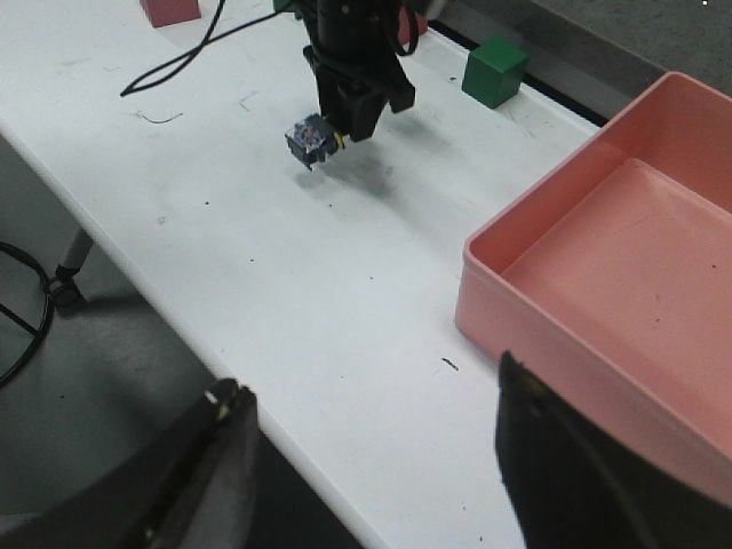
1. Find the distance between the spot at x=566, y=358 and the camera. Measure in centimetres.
37.5 cm.
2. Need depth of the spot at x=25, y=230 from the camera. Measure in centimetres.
139.7 cm.
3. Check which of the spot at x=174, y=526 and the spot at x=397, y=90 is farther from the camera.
The spot at x=397, y=90.
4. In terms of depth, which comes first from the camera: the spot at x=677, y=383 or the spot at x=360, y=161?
The spot at x=677, y=383.
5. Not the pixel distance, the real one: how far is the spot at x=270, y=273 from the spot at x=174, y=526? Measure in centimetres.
42.4 cm.
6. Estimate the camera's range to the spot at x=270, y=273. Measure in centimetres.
49.4 cm.
